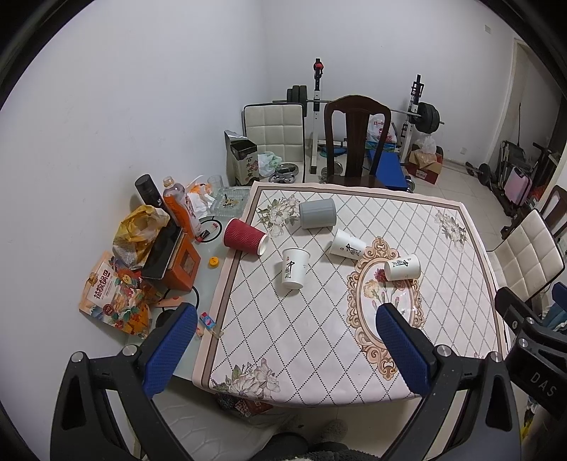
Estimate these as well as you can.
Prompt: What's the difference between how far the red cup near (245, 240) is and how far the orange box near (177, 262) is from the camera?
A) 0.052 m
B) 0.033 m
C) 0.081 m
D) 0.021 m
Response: C

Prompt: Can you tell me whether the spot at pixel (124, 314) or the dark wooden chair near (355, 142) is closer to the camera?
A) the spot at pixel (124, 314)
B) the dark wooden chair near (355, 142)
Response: A

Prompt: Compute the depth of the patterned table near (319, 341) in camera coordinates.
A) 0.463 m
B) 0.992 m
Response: A

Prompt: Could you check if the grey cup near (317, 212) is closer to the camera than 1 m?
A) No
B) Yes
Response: B

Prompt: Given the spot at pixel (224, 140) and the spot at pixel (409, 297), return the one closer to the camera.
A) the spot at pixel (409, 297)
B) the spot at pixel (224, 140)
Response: A

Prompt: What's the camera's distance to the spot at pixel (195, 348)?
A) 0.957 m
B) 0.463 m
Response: B

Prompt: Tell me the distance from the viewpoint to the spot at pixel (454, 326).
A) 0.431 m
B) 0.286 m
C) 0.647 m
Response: A

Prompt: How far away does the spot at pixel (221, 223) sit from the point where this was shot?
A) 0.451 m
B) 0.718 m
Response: B

